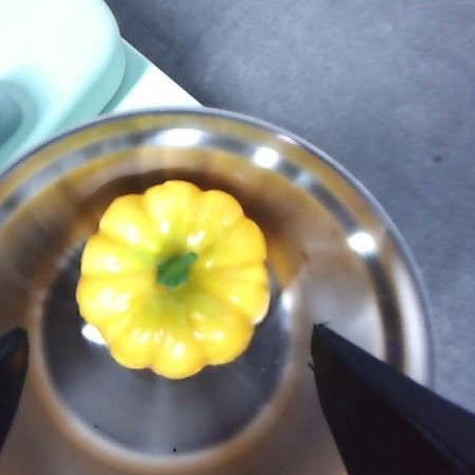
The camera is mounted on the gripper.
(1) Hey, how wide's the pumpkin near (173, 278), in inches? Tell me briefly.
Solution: A gripper closing on the pumpkin near (173, 278) needs an opening of about 2.9 inches.
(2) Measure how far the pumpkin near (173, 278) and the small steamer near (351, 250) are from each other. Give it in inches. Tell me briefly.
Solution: The pumpkin near (173, 278) and the small steamer near (351, 250) are 2.4 inches apart.
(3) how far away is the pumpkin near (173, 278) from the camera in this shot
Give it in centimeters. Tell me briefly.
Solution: In this image, the depth of the pumpkin near (173, 278) is roughly 17.4 centimeters.
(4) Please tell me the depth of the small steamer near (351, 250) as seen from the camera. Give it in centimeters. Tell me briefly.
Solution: Relative to the camera, the small steamer near (351, 250) sits at a depth of 15.1 centimeters.
